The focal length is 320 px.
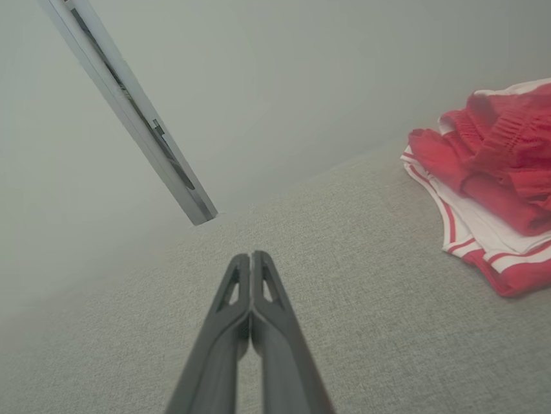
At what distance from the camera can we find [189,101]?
0.665 metres

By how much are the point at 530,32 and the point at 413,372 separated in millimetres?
737

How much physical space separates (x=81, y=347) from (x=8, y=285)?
30.39 inches

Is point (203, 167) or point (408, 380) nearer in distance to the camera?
point (408, 380)

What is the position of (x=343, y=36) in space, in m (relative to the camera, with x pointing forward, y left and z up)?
(0.629, -0.124, 0.315)

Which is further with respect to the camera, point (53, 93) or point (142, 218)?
point (142, 218)

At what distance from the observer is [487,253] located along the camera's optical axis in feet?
0.675

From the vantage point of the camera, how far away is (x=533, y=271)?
186 millimetres

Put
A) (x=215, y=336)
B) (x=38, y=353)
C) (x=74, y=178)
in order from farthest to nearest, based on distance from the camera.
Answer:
(x=74, y=178) → (x=38, y=353) → (x=215, y=336)

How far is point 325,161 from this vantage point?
2.419ft

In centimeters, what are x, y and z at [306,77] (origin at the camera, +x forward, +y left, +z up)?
(65.7, -5.9, 25.2)

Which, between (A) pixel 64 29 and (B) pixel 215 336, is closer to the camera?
(B) pixel 215 336

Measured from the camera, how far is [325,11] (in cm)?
60.9

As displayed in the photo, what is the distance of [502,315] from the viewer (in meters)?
0.184

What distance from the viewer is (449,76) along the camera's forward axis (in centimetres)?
66.8

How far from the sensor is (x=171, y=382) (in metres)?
0.232

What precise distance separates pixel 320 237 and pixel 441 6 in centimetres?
55.4

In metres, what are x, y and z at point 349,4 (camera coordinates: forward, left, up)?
(0.605, -0.130, 0.360)

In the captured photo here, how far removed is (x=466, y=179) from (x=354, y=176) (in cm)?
15.0

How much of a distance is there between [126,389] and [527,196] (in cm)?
32.3

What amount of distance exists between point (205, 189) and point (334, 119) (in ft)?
1.073

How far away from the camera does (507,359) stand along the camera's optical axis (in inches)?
6.49

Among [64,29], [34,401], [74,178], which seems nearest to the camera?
[34,401]
